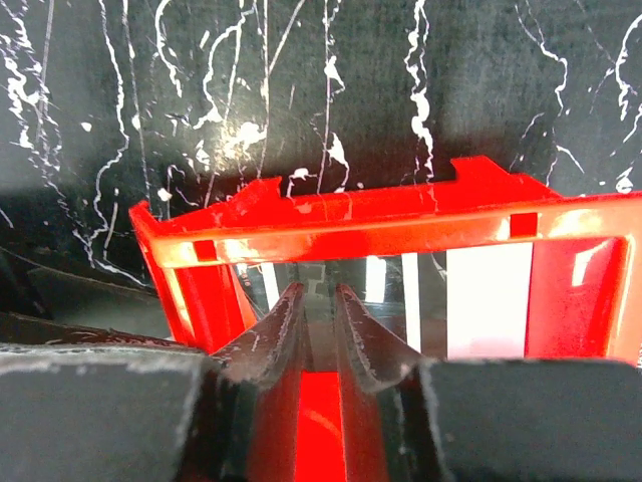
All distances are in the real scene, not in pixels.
Pixel (195, 308) lies at a distance from pixel (394, 62) of about 0.126 meters.
Pixel (395, 348) lies at a distance from pixel (517, 44) of about 0.137 meters.
Pixel (68, 130) lies at a distance from pixel (576, 165) of about 0.238 meters.
From where the picture was taken, pixel (394, 62) is about 0.163 meters away.
Comparing pixel (68, 130) with pixel (517, 44), the object at greater depth is pixel (68, 130).
From the viewpoint of this photo, pixel (195, 308) is 0.141 meters away.
Of pixel (576, 165) and pixel (395, 348), the lower depth value goes to pixel (395, 348).
Pixel (22, 252) sits 0.165 meters from the camera.
